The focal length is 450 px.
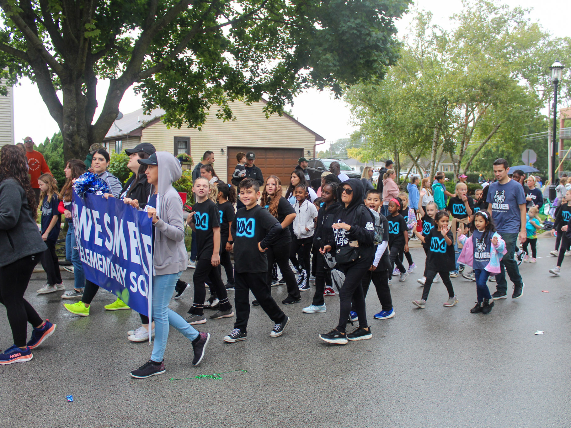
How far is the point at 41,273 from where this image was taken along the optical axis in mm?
7776

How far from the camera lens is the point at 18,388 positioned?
3666 mm

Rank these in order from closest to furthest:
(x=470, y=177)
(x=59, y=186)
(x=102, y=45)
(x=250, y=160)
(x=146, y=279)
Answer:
1. (x=146, y=279)
2. (x=250, y=160)
3. (x=102, y=45)
4. (x=59, y=186)
5. (x=470, y=177)

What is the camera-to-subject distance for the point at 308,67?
12069 mm

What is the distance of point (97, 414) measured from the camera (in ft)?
10.8

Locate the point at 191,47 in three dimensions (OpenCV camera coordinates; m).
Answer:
(-2.58, -4.57, 12.47)

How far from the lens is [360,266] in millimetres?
4759

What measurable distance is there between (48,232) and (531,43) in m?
28.8

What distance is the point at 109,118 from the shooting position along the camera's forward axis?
10327 mm

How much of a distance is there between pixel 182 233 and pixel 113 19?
353 inches

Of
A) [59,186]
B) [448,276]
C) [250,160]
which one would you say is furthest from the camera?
[59,186]

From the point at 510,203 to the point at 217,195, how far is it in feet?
13.9

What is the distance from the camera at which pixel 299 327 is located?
5.34 meters

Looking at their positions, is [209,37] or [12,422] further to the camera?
[209,37]

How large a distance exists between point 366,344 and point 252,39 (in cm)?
1013

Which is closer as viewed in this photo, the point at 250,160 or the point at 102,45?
the point at 250,160

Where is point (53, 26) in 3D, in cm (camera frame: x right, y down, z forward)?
(-510, -412, 998)

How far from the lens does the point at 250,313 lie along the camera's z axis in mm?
5919

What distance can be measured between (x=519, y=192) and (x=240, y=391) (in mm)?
5032

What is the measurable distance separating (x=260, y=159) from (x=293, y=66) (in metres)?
17.6

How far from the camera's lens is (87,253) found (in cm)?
506

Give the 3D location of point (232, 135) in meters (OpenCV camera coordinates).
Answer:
(-3.44, -5.05, 29.31)

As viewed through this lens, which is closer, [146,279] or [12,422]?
[12,422]
